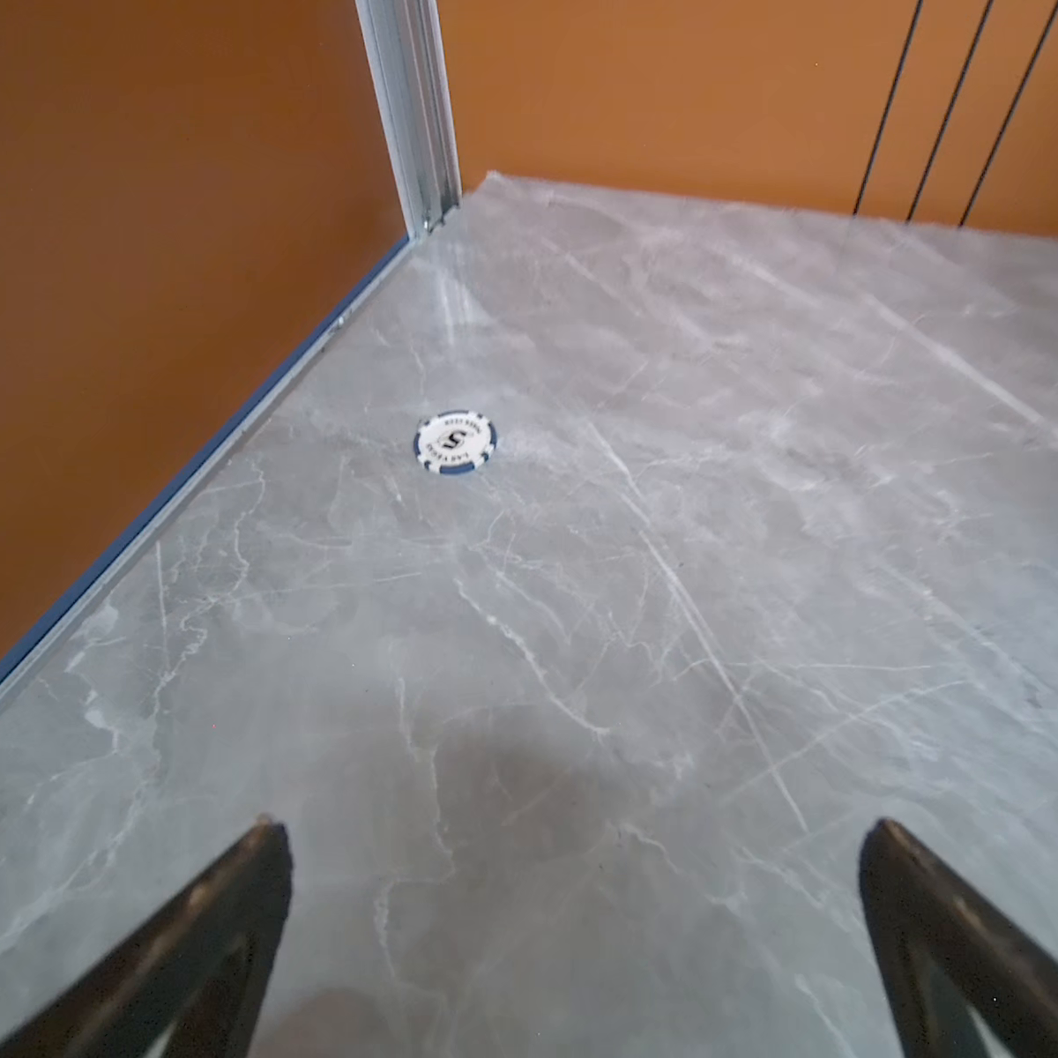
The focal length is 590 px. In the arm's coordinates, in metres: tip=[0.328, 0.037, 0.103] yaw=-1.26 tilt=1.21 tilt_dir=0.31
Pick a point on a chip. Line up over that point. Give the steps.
Chip: pixel (454, 442)
Going straight down, the gripper lands at: (573, 964)
Error right in the picture ≈ -0.057 m
Error up in the picture ≈ 0.194 m
Picture right, in the arm's axes = (cos(yaw), sin(yaw)) = (cos(-1.26), sin(-1.26)) = (0.306, -0.952)
Picture up, in the arm's axes = (-sin(yaw), cos(yaw)) = (0.952, 0.306)
Move = error right × picture right + error up × picture up = -0.057 × (0.306, -0.952) + 0.194 × (0.952, 0.306) = (0.167, 0.114) m
Target = tip + move = (0.328, 0.037) + (0.167, 0.114) = (0.495, 0.151) m
Distance to move = √(0.167² + 0.114²) = 0.202 m
Lined up already (within 0.02 m)? 0.202 ≥ 0.02, so no
